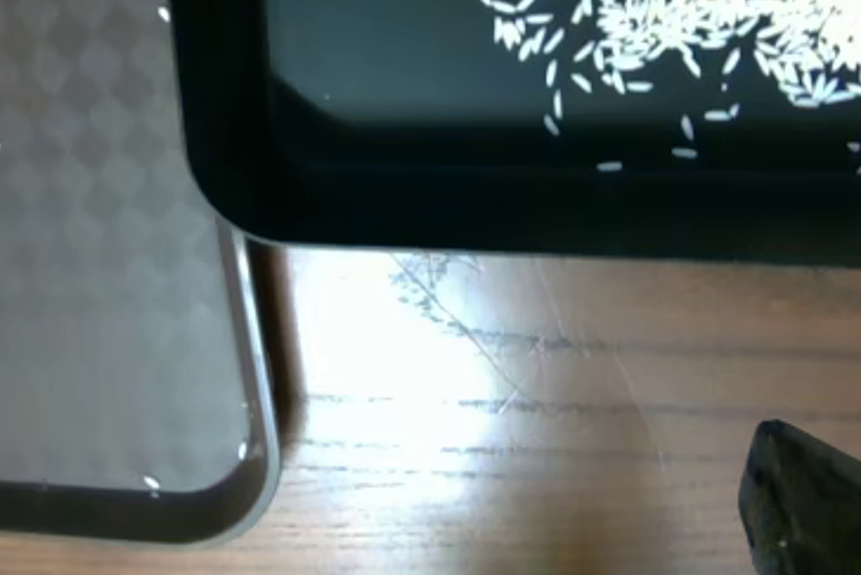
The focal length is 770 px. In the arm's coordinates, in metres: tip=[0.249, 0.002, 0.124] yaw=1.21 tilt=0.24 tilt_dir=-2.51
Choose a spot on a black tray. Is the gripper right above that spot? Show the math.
Black tray: pixel (367, 140)
Where the gripper would land: (438, 216)
Gap right in the image ~ -0.024 m
Gap up in the image ~ 0.016 m
Image right, in the arm's axes = (cos(yaw), sin(yaw)) = (cos(1.21), sin(1.21)) = (0.353, 0.936)
Image up, in the arm's axes = (-sin(yaw), cos(yaw)) = (-0.936, 0.353)
Move = gap right * image right + gap up * image up = -0.024 * (0.353, 0.936) + 0.016 * (-0.936, 0.353) = (-0.023, -0.017) m
Target = tip + move = (0.249, 0.002) + (-0.023, -0.017) = (0.226, -0.015) m
Length of the move = sqrt((-0.023)**2 + (-0.017)**2) = 0.029 m
Lined up (within 0.02 m)? 0.029 >= 0.02, so no
